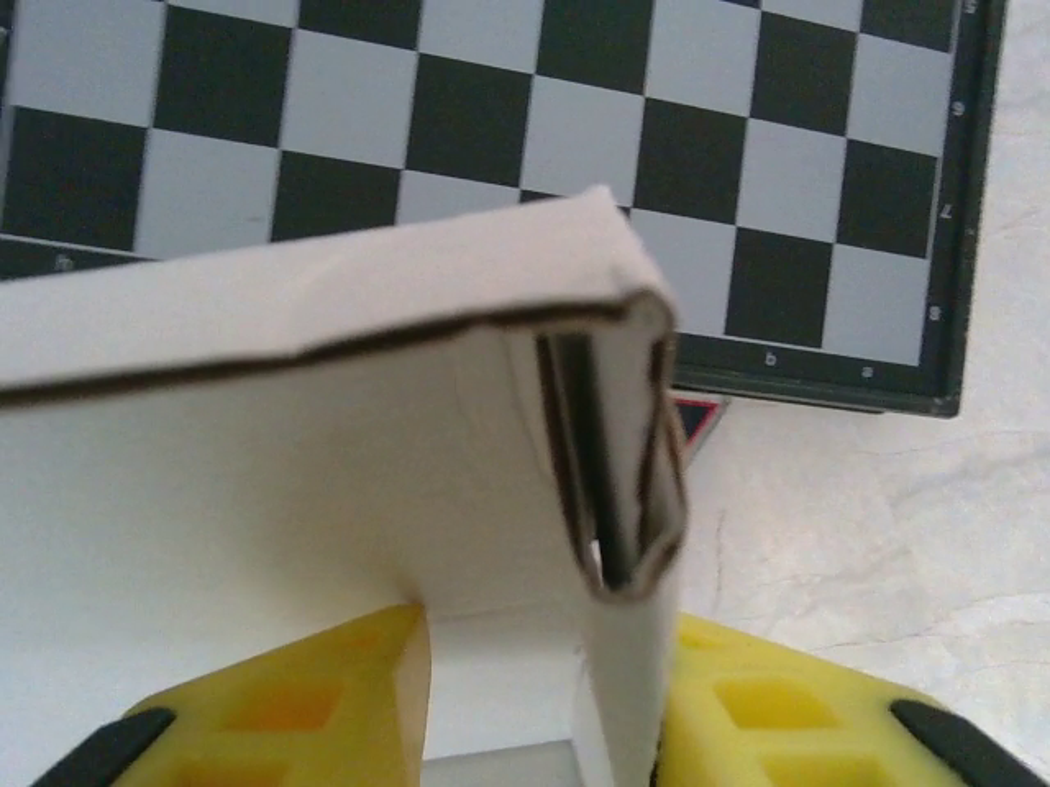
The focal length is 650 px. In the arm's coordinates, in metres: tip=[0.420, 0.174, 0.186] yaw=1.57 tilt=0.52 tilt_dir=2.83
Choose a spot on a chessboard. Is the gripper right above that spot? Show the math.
Chessboard: pixel (491, 131)
Going straight down, the gripper lands at: (462, 513)
Gap right in the image: about 0.011 m
Gap up in the image: about 0.128 m
Image right, in the arm's axes = (cos(yaw), sin(yaw)) = (cos(1.57), sin(1.57)) = (0.001, 1.000)
Image up, in the arm's axes = (-sin(yaw), cos(yaw)) = (-1.000, 0.001)
Move = gap right * image right + gap up * image up = 0.011 * (0.001, 1.000) + 0.128 * (-1.000, 0.001) = (-0.128, 0.011) m
Target = tip + move = (0.420, 0.174) + (-0.128, 0.011) = (0.292, 0.185) m
Distance to move = sqrt((-0.128)^2 + 0.011^2) = 0.128 m
Lined up (within 0.02 m)? 0.128 >= 0.02, so no
